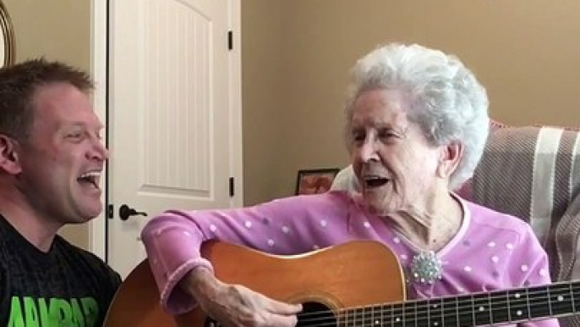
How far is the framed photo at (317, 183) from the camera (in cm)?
425.8
